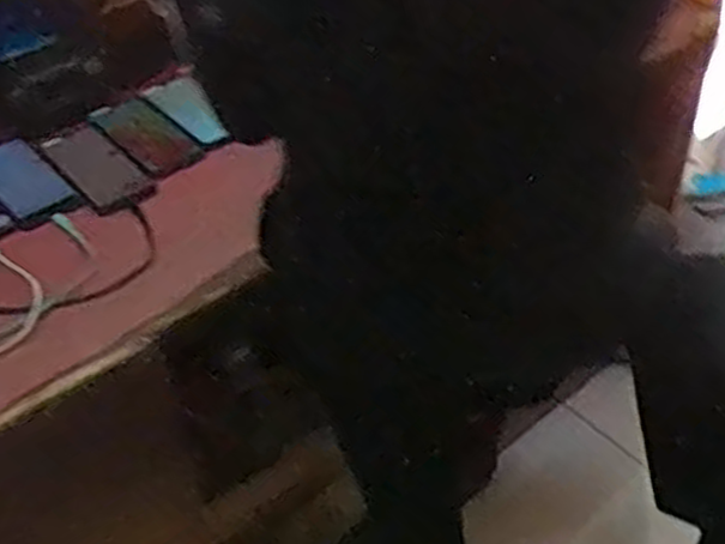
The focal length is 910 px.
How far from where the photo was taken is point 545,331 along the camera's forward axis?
58.13 inches

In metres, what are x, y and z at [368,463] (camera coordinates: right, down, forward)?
(0.010, 0.310, 1.476)

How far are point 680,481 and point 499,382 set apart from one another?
0.358 m

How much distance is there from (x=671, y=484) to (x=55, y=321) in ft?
3.505

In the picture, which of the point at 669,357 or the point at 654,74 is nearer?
the point at 654,74

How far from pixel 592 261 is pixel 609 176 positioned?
138mm

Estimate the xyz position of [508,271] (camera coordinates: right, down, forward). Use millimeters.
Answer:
(228, -1, 1404)

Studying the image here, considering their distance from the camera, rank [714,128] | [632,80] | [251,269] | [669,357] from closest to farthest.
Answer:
[251,269], [632,80], [669,357], [714,128]

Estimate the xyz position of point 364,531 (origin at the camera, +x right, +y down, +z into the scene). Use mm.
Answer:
(4, 429, 1502)

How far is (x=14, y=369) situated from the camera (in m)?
0.951

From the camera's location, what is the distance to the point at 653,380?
1551 mm

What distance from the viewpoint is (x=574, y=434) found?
174.5cm

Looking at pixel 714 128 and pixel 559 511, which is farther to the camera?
pixel 714 128

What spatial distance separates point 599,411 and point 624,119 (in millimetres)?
614

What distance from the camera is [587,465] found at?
5.589 ft

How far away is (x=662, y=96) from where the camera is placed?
4.762 ft

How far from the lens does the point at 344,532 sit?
1.496 meters

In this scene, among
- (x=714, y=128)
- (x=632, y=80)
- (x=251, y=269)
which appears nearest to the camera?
(x=251, y=269)

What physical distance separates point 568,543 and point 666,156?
70.7 centimetres

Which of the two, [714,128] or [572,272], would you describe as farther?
[714,128]

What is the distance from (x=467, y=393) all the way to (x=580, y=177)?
0.395 metres

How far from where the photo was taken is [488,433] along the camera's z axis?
4.980 ft

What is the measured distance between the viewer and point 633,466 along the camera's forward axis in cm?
167.4
